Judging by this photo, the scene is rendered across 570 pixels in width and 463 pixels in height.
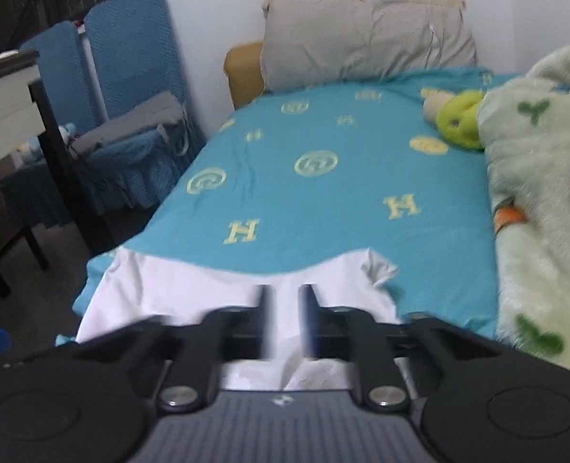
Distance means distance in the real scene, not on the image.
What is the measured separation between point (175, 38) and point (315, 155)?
92.8cm

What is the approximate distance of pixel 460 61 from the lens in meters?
0.870

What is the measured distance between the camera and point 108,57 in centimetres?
114.5

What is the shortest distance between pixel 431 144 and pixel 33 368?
0.632 m

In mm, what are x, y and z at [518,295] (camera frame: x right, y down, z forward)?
(184, 53, 235)

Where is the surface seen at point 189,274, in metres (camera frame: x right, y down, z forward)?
(-0.095, 0.044, 0.347)

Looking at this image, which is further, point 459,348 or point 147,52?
point 147,52

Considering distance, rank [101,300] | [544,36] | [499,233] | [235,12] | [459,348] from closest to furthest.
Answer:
1. [459,348]
2. [101,300]
3. [499,233]
4. [544,36]
5. [235,12]

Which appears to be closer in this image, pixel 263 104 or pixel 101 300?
pixel 101 300

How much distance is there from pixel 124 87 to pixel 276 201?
106.6cm

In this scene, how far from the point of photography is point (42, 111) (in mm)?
641

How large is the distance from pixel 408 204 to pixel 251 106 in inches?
27.83

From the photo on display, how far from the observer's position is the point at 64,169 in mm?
727

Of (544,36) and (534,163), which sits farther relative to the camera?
(544,36)

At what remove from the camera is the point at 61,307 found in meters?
1.048

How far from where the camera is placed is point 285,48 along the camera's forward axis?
3.232 feet

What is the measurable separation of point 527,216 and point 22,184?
54.81 inches

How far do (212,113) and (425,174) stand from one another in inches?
40.14

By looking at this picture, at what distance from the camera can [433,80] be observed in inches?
34.17

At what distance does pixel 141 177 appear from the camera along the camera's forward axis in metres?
1.011

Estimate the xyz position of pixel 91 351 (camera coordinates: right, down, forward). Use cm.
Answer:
(-4.5, 2.9, 7.2)

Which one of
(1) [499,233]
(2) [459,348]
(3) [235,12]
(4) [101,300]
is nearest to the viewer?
(2) [459,348]

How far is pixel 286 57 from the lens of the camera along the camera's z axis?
0.992 m
